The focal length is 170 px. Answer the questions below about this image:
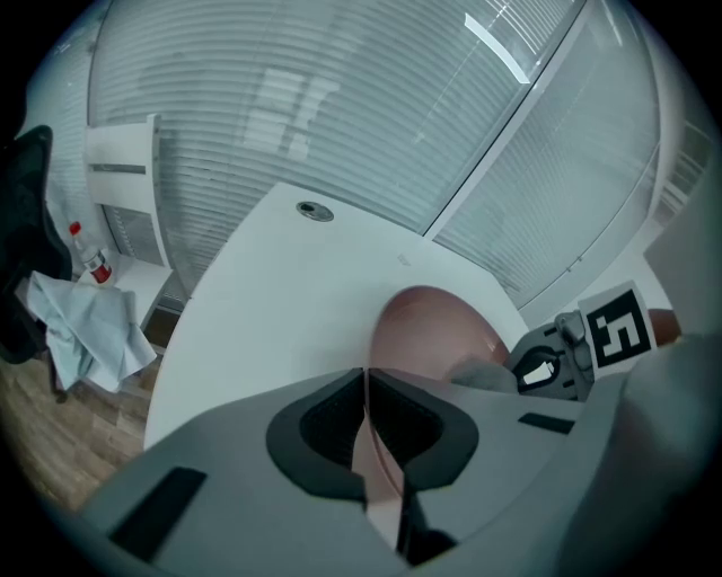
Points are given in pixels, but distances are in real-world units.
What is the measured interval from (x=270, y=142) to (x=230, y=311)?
354 mm

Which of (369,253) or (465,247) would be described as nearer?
(369,253)

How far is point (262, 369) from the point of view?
4.09 inches

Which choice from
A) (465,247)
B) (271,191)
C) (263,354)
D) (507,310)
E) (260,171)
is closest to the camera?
(263,354)

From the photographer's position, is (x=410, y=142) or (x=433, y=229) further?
(x=433, y=229)

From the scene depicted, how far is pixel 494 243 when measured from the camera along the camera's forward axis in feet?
1.63

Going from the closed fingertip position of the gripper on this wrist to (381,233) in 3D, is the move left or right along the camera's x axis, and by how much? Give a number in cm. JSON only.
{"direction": "right", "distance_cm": 3.1}

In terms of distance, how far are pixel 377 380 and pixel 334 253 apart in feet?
0.57

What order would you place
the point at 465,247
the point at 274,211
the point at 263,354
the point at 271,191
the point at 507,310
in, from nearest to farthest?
the point at 263,354 < the point at 274,211 < the point at 271,191 < the point at 507,310 < the point at 465,247

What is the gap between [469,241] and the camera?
0.49m

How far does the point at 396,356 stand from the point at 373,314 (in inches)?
2.04

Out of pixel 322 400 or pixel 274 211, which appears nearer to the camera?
pixel 322 400

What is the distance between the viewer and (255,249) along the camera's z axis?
16.5cm

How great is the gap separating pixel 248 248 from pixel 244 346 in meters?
0.11

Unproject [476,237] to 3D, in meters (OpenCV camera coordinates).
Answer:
(0.367, -0.163, 0.475)

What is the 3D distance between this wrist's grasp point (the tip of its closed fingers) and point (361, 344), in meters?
0.05

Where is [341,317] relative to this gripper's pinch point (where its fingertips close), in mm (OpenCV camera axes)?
(-28, -24, 54)

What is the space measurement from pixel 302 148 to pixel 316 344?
14.62 inches

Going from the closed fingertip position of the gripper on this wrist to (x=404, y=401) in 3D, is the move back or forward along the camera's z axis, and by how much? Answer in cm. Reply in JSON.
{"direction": "back", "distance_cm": 3.7}

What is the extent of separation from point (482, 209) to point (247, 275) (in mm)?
563

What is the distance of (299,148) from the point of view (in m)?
0.28

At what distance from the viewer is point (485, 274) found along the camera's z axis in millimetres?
520

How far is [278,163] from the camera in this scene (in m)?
0.29

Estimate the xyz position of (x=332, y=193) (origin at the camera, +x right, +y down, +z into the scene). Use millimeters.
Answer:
(-69, -218, 360)

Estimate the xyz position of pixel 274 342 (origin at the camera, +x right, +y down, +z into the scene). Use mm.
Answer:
(-68, 42, 120)

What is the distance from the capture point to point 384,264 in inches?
10.24

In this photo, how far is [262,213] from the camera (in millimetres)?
209
